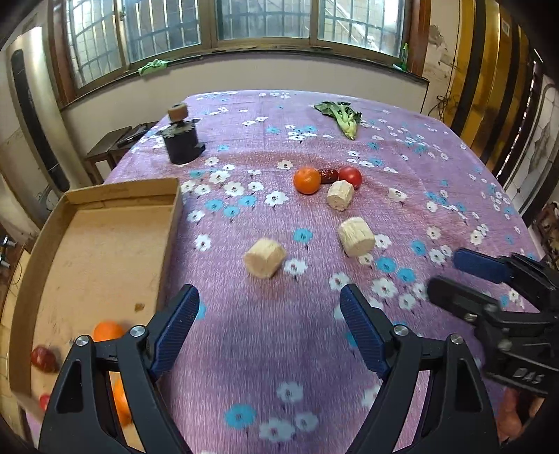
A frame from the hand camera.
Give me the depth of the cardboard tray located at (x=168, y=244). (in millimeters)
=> 181 mm
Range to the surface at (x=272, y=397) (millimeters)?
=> 125 mm
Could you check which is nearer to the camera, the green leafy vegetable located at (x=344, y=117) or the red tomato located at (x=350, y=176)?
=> The red tomato
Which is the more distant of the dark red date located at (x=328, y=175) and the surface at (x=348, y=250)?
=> The dark red date located at (x=328, y=175)
